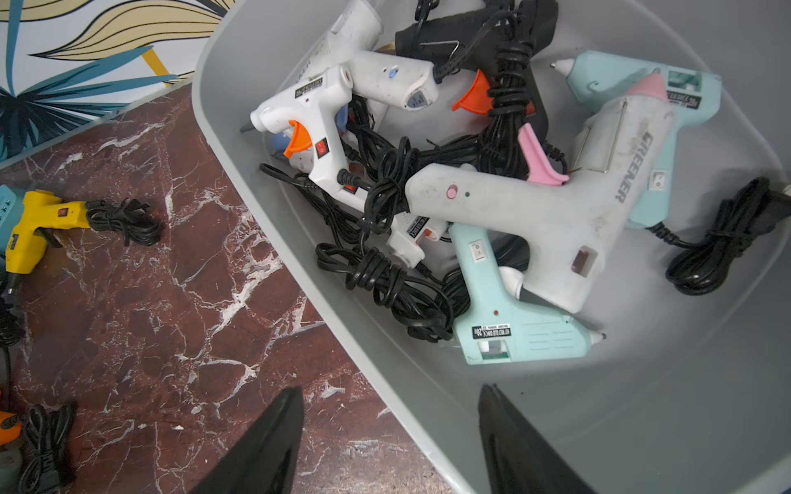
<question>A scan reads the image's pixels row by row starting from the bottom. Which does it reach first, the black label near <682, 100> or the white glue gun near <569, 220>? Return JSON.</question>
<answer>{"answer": "the white glue gun"}</answer>
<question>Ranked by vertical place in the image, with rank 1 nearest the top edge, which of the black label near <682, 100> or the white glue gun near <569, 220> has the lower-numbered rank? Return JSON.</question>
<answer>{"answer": "the black label"}</answer>
